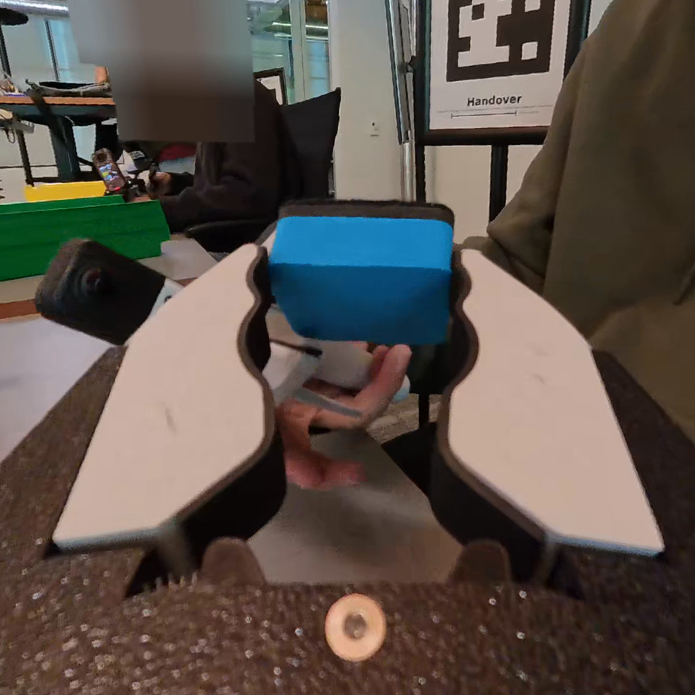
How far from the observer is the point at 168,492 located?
0.227 ft

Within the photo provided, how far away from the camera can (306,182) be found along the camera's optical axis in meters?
1.25

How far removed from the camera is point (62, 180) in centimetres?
258.8

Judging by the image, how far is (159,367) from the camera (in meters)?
0.09

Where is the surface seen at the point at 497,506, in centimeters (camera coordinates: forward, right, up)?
(6.8, 2.0, -2.1)

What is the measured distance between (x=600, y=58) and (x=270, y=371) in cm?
38.3

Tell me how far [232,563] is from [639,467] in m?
0.06

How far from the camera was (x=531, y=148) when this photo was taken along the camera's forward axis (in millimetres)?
2841

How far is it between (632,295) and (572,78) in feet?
0.65

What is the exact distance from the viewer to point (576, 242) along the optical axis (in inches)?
14.67

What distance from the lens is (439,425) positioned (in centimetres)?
7.7

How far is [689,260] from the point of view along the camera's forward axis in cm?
31.3

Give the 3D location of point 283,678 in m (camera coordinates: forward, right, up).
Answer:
(0.050, -0.006, -0.030)

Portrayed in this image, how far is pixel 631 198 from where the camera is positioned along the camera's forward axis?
0.34 meters

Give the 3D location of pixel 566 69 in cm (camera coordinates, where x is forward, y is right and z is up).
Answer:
(57.0, 27.7, 35.3)
